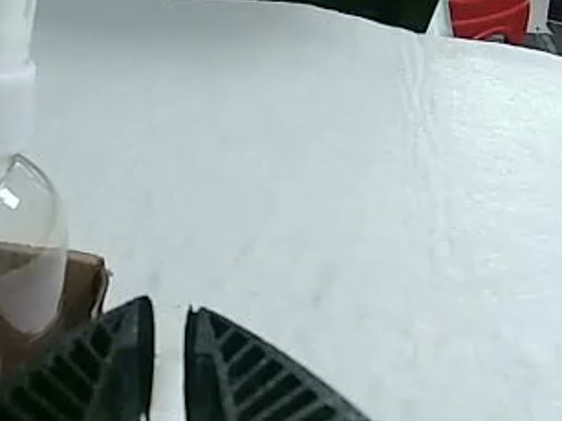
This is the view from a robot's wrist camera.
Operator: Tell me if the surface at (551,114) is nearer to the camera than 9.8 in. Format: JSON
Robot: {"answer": false}
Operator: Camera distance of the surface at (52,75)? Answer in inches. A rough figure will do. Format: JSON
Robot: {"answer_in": 14}
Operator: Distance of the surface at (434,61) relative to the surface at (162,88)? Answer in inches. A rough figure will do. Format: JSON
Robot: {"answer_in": 6}
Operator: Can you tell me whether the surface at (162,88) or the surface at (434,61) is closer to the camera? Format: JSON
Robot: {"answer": "surface at (162,88)"}
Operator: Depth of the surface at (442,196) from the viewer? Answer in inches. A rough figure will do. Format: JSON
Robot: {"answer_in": 14}
